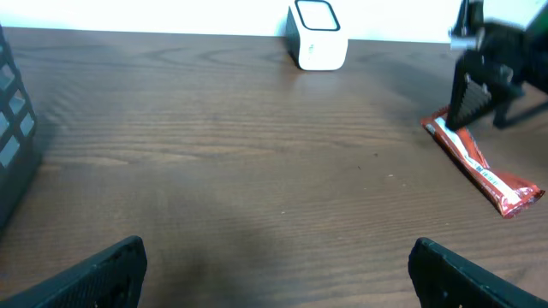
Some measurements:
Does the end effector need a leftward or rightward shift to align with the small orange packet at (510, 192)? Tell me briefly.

Right!

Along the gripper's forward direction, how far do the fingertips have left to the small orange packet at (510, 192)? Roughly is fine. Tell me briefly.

Still 190 millimeters.

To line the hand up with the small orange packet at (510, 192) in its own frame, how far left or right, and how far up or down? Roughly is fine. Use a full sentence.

Move the gripper 265 millimeters to the right and 101 millimeters down.

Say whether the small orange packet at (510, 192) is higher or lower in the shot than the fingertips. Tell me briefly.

The small orange packet at (510, 192) is higher in the shot.

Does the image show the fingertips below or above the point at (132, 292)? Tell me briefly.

In the image, the fingertips are above the point at (132, 292).

